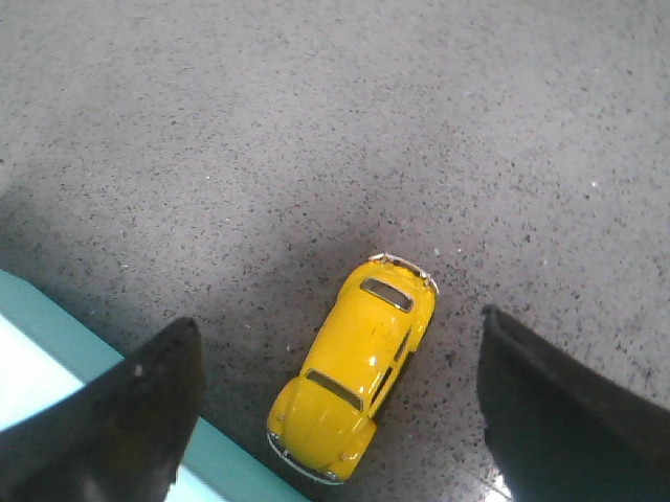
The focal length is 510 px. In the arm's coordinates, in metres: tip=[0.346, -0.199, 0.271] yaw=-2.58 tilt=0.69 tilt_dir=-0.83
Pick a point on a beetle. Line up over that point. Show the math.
Beetle: pixel (356, 366)
Spot straight below the gripper: (362, 388)
Error right in the image: about -0.004 m
Error up in the image: about 0.009 m
Image right, in the arm's axes = (cos(yaw), sin(yaw)) = (cos(-2.58), sin(-2.58)) = (-0.846, -0.533)
Image up, in the arm's axes = (-sin(yaw), cos(yaw)) = (0.533, -0.846)
Move = error right * image right + error up * image up = -0.004 * (-0.846, -0.533) + 0.009 * (0.533, -0.846) = (0.008, -0.005) m
Goal = tip + move = (0.346, -0.199) + (0.008, -0.005) = (0.354, -0.204) m
Distance to move = sqrt(0.008^2 + (-0.005)^2) = 0.009 m
Lined up already (within 0.02 m)? 0.009 < 0.02, so yes
